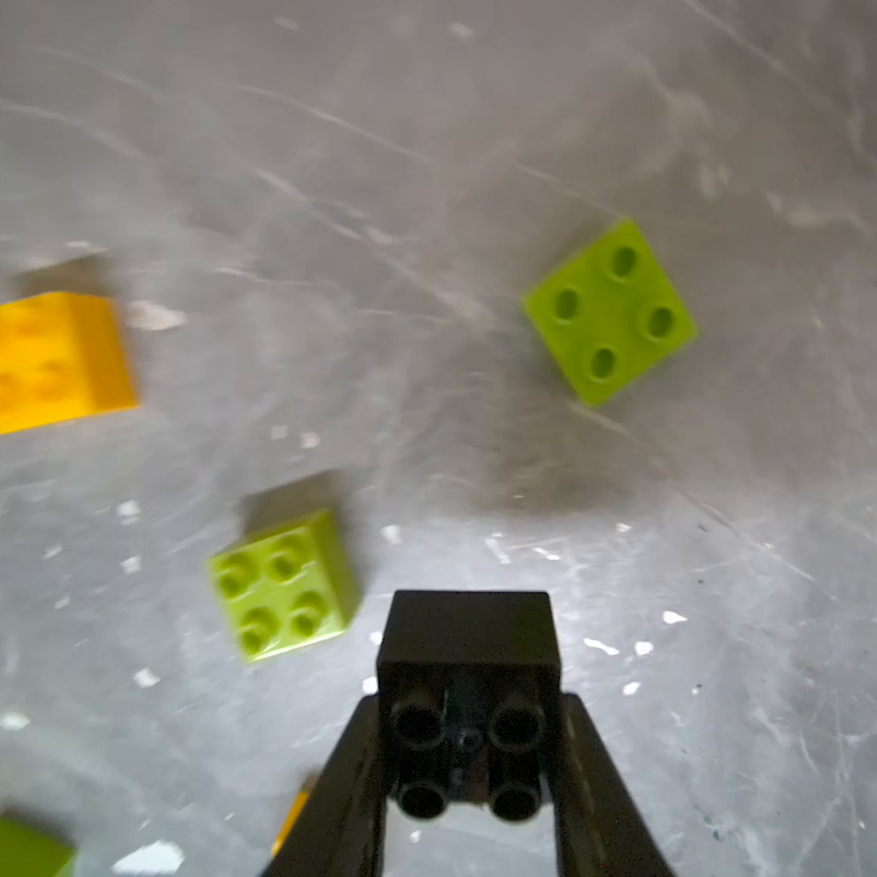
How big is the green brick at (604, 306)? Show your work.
Actual size ≈ 3.1 cm
Endpoints: (571, 258), (648, 369)
Size in pixels = √((648 - 571)² + (369 - 258)²) = 135 px
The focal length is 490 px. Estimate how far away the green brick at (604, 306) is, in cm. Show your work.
Distance = focal length × actual size / size in pixels = 490 × 3.1 / 135 = 11.3 cm
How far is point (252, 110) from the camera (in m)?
0.14
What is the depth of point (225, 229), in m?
0.14
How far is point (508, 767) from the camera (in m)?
0.08
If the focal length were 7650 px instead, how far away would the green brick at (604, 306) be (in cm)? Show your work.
Distance = focal length × actual size / size in pixels = 7650 × 3.1 / 135 = 175.7 cm
